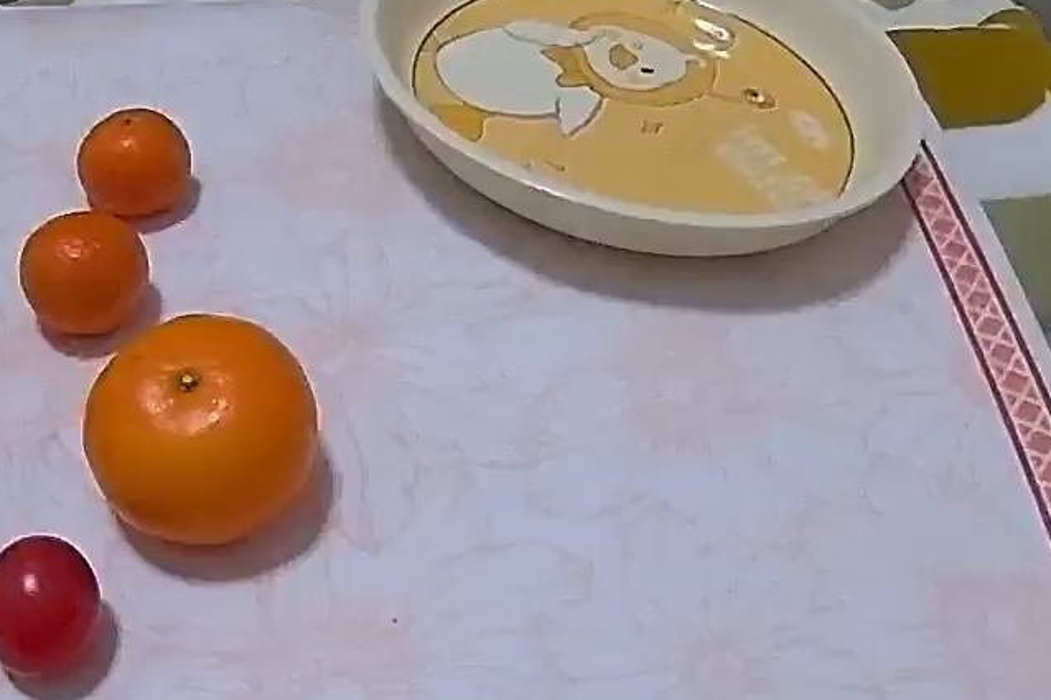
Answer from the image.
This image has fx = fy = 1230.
The longer of the large orange at (198, 425) and the red cherry tomato at (43, 603) in real life is the large orange.
The translation of the red cherry tomato at (43, 603) that puts it where the large orange at (198, 425) is, in camera coordinates, is 35 mm right, 41 mm up and 11 mm forward.
